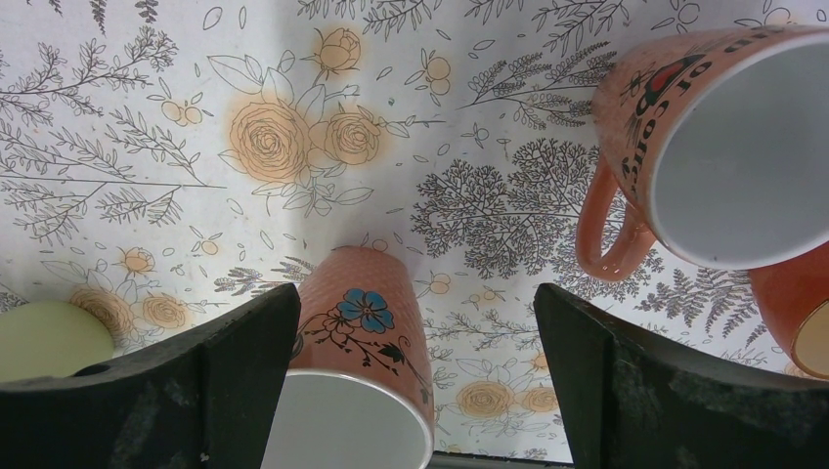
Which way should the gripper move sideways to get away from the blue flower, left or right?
right
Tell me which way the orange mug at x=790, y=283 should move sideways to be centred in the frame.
left
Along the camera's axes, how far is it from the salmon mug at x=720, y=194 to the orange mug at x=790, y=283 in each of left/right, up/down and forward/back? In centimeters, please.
right by 6.5 cm / down by 3.7 cm / forward by 4.5 cm
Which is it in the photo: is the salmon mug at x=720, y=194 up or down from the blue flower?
up
